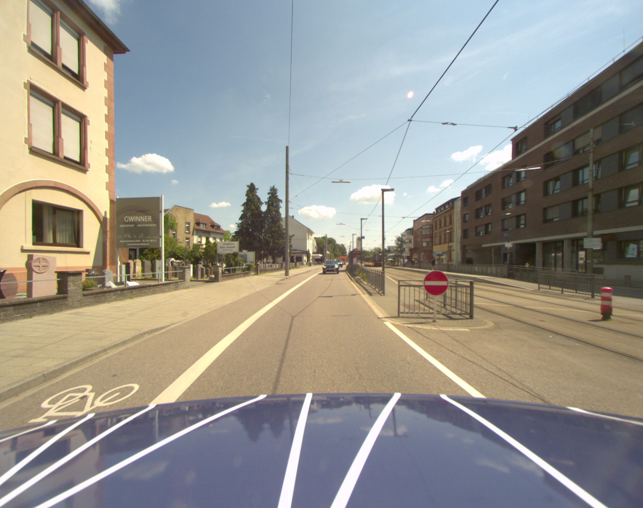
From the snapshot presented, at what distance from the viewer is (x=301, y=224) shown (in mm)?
70853

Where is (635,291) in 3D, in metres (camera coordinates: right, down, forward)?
(16.96, 2.06, 14.94)

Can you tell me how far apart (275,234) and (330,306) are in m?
39.6

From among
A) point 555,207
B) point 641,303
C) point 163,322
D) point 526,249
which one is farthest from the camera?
point 526,249

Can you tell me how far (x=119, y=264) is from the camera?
11.5 meters

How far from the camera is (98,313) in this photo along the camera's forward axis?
7098 mm

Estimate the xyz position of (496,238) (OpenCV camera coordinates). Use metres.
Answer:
(24.95, -2.08, 38.99)

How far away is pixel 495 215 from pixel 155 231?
4305cm

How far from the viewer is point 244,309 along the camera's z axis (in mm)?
8839

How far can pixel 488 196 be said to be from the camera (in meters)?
41.3

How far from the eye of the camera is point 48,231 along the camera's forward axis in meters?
9.27

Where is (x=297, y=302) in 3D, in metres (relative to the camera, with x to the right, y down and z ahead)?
(-0.99, 1.89, 10.00)

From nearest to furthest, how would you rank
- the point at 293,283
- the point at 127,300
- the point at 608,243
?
the point at 127,300 < the point at 293,283 < the point at 608,243

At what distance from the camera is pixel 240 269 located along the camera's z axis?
22.2 metres

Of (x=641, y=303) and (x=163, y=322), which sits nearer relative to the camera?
(x=163, y=322)

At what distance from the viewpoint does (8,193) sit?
7.68m

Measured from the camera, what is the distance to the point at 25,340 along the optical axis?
4.78 metres

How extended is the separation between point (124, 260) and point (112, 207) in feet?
7.95

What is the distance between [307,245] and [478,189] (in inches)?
1582

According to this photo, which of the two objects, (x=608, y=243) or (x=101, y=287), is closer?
(x=101, y=287)

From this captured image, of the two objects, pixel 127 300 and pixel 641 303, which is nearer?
pixel 127 300

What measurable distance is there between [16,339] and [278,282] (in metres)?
14.1

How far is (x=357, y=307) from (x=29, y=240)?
1117cm
